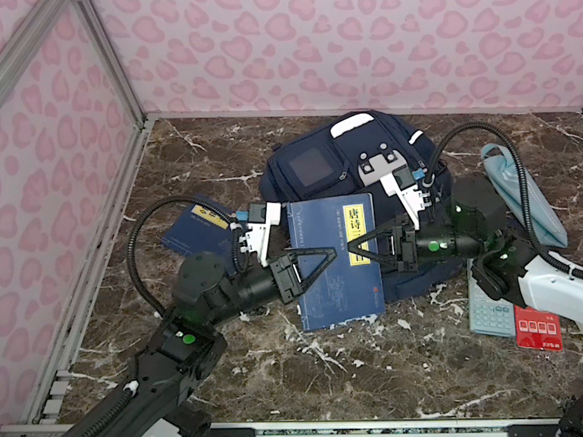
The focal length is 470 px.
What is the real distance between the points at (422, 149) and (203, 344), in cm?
66.7
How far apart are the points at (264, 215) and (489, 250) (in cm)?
31.5
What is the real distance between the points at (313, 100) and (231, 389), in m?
0.697
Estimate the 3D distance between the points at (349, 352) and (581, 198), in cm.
61.9
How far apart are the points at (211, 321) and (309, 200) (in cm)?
21.4
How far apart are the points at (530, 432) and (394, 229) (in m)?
0.418
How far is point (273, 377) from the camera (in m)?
0.827
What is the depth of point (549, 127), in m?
1.202
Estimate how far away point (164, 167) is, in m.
1.131
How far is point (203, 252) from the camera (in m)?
0.606
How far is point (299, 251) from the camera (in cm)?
69.4
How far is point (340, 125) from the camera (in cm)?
111.5
